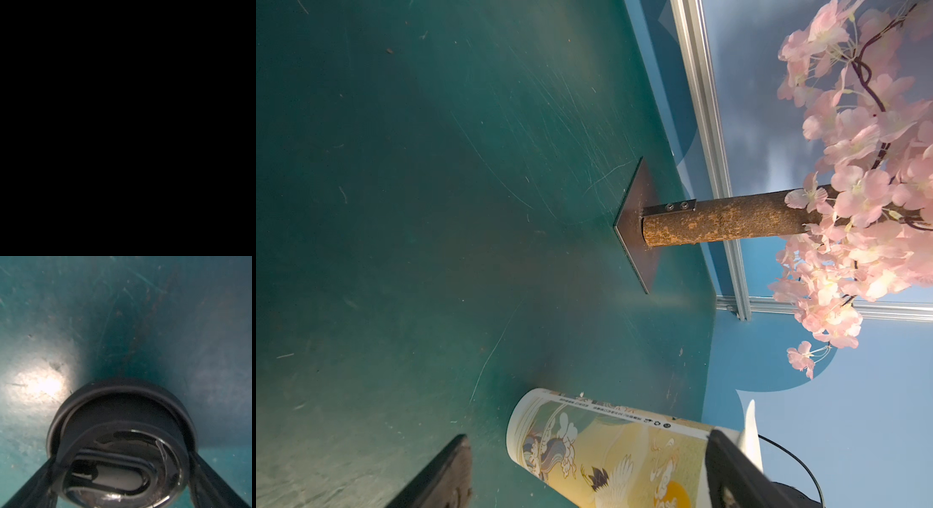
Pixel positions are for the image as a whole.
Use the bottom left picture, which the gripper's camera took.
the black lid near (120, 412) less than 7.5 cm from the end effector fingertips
yes
